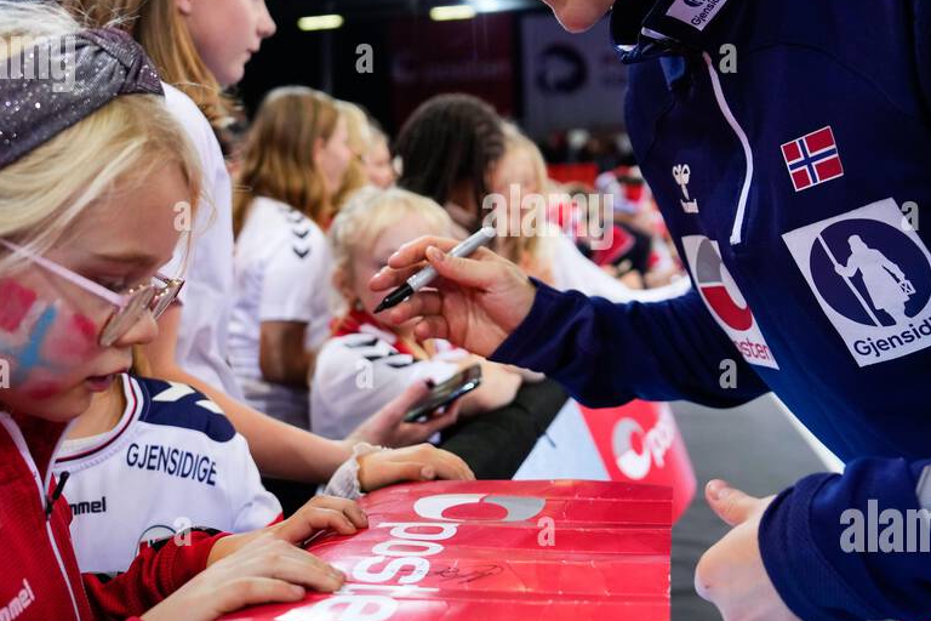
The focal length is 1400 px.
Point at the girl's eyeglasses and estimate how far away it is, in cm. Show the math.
Location: (123, 303)
Opposite edges: (1, 244), (164, 312)
Size in the image = √((164 − 1)² + (312 − 244)²) = 177 px
Real size ≈ 10.8 cm
Depth = focal length × real size ÷ size in the image = 1400 × 10.8 ÷ 177 = 85.4 cm
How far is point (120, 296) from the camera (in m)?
0.849
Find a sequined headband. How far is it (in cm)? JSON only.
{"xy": [1, 118], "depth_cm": 81.2}
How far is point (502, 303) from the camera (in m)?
1.063
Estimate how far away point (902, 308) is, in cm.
78.0
